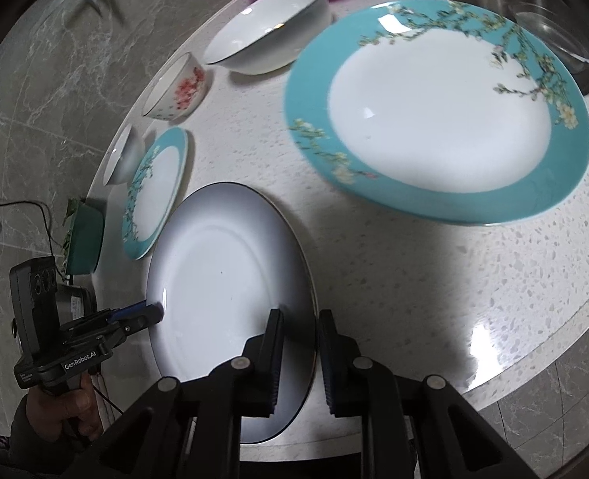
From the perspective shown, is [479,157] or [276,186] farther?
[276,186]

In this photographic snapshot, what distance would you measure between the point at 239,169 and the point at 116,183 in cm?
27.0

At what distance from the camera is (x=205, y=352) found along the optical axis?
0.170 meters

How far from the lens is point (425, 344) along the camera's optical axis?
0.346ft

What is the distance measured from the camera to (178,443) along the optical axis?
4.4 cm

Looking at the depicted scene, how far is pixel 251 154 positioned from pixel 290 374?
17.3cm

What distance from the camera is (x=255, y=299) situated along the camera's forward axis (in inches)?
5.91

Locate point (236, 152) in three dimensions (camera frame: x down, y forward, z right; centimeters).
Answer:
(-8.1, 21.3, -5.4)

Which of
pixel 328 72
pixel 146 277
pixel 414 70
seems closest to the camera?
pixel 414 70

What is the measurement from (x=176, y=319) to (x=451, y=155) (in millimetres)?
248

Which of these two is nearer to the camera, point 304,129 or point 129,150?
point 304,129

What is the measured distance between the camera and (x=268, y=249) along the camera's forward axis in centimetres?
14.6

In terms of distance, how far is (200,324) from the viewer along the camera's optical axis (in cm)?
17.7

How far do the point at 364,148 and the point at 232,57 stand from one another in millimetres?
144

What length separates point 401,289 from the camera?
120 millimetres

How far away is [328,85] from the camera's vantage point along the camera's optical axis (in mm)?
161

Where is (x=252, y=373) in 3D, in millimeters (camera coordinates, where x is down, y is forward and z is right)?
(46, 74, -15)

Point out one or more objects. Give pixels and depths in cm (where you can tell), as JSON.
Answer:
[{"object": "speckled white counter", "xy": [456, 278], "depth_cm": 10.6}, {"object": "flowered bowl", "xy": [178, 87], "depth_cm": 23.6}, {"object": "white bowl", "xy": [269, 35]}]
